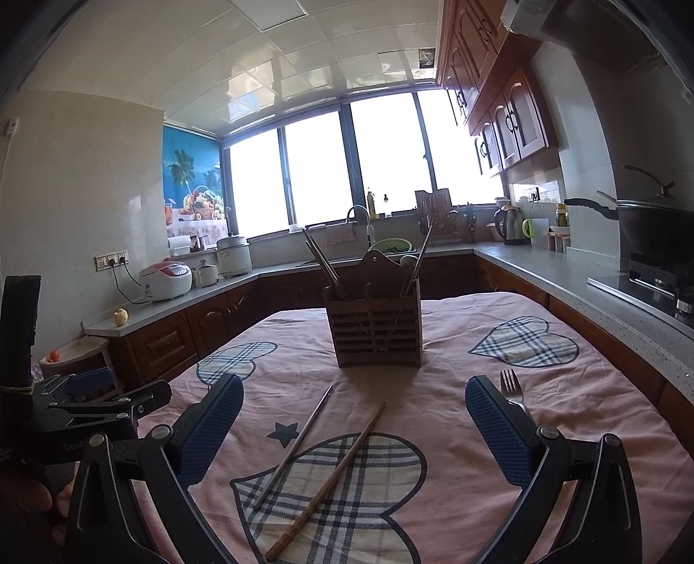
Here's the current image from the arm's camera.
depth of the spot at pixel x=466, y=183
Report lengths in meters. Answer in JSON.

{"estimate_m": 1.840}

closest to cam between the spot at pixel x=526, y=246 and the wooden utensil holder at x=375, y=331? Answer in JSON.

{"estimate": "wooden utensil holder at x=375, y=331"}

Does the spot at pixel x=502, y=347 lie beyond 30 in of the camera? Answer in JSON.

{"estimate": false}

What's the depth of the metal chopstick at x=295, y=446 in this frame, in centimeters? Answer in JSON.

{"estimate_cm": 24.8}

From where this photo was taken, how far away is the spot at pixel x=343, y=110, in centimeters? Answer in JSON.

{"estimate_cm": 185.3}

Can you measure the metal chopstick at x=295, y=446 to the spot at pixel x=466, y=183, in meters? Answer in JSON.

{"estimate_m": 2.141}

